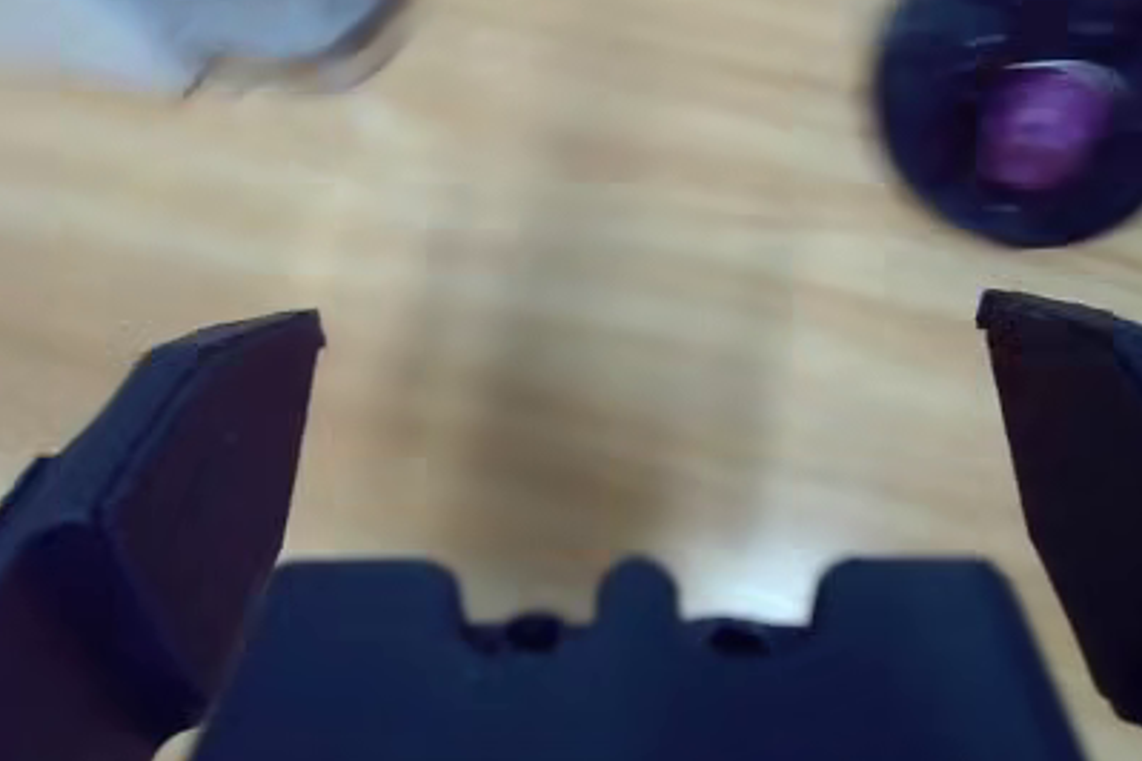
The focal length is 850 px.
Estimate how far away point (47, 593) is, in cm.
6.8
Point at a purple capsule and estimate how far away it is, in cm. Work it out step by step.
Location: (1046, 121)
Endpoints: (1022, 190), (1065, 63)
Apparent size = √((1065 - 1022)² + (190 - 63)²) = 134 px
Physical size ≈ 3.7 cm
Distance from the camera = focal length × physical size / apparent size = 850 × 3.7 / 134 = 23.5 cm
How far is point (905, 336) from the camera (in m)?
0.276
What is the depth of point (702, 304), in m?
0.280
